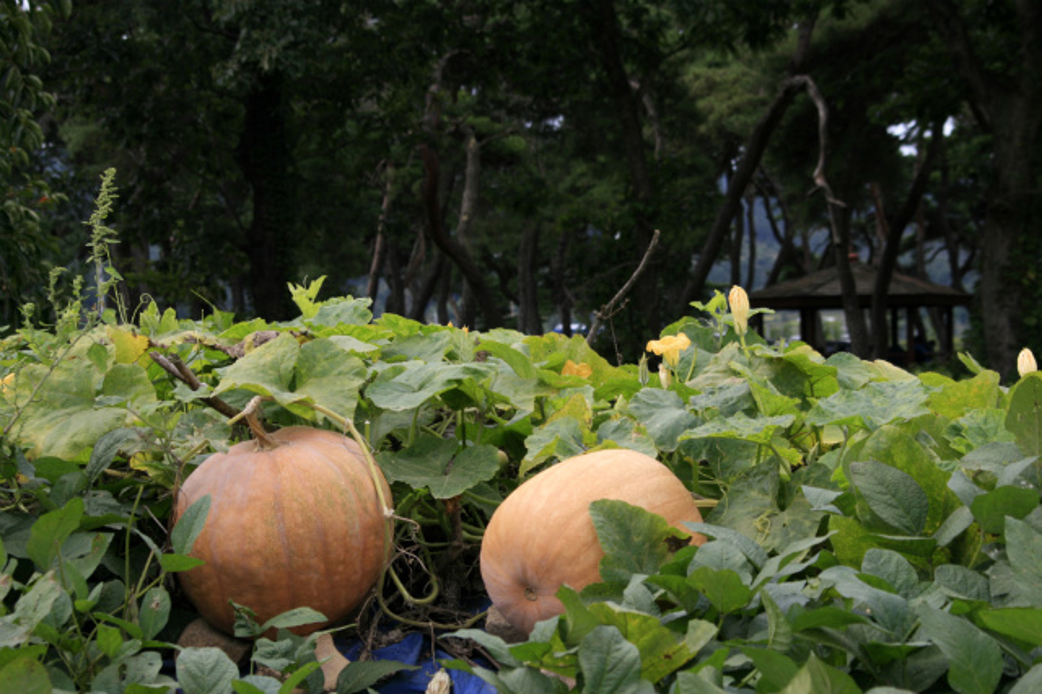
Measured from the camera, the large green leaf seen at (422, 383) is 266 centimeters away.
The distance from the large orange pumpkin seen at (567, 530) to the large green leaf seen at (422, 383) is 47 centimeters.
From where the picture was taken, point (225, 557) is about 249 centimeters away.
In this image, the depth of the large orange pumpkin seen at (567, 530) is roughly 246 centimeters.
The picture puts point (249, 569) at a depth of 249 centimeters.
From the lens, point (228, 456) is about 259 centimeters away.
